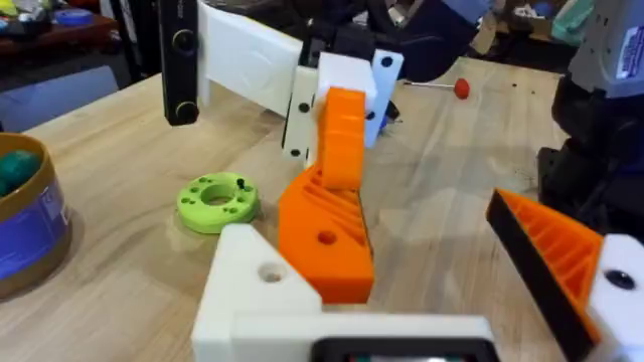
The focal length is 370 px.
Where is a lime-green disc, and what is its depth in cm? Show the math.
Location: (217, 201)
Endpoints: (179, 216), (255, 187)
Span in the image = sqrt((255 - 179)**2 + (216 - 187)**2) = 81 px
Actual span ~ 8.7 cm
Distance from the camera = focal length * actual span / span in the image = 370 * 8.7 / 81 = 39.7 cm
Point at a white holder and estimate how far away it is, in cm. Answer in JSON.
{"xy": [264, 295], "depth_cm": 13.4}
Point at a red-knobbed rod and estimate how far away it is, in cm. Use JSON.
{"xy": [460, 87], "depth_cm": 69.3}
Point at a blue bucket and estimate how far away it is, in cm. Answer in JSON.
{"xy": [29, 226], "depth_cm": 30.1}
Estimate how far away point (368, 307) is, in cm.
32.7
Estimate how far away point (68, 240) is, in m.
0.356
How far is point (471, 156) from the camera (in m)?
0.533
